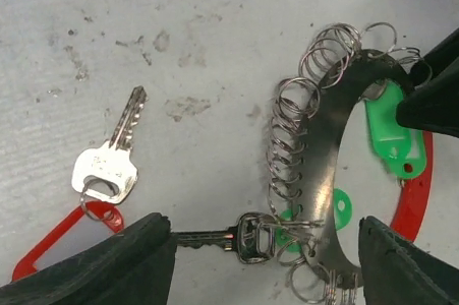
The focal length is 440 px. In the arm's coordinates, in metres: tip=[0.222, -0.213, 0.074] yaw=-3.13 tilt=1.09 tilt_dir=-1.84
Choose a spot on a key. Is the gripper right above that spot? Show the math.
Key: at (105, 167)
Spot straight below the gripper: (204, 225)
Error right in the image ~ -0.045 m
Error up in the image ~ 0.024 m
Image right, in the arm's axes = (cos(yaw), sin(yaw)) = (cos(-3.13), sin(-3.13)) = (-1.000, -0.012)
Image up, in the arm's axes = (-sin(yaw), cos(yaw)) = (0.012, -1.000)
Move = error right * image right + error up * image up = -0.045 * (-1.000, -0.012) + 0.024 * (0.012, -1.000) = (0.045, -0.023) m
Target = tip + move = (0.222, -0.213) + (0.045, -0.023) = (0.267, -0.236) m
Distance to move = sqrt(0.045**2 + (-0.023)**2) = 0.051 m
Lined up (within 0.02 m)? 0.051 >= 0.02, so no
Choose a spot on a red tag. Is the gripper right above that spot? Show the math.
Red tag: at (78, 233)
Spot straight below the gripper: (204, 225)
Error right in the image ~ -0.053 m
Error up in the image ~ -0.004 m
Image right, in the arm's axes = (cos(yaw), sin(yaw)) = (cos(-3.13), sin(-3.13)) = (-1.000, -0.012)
Image up, in the arm's axes = (-sin(yaw), cos(yaw)) = (0.012, -1.000)
Move = error right * image right + error up * image up = -0.053 * (-1.000, -0.012) + (-0.004) * (0.012, -1.000) = (0.053, 0.005) m
Target = tip + move = (0.222, -0.213) + (0.053, 0.005) = (0.275, -0.208) m
Distance to move = sqrt(0.053**2 + 0.005**2) = 0.053 m
Lined up (within 0.02 m)? 0.053 >= 0.02, so no
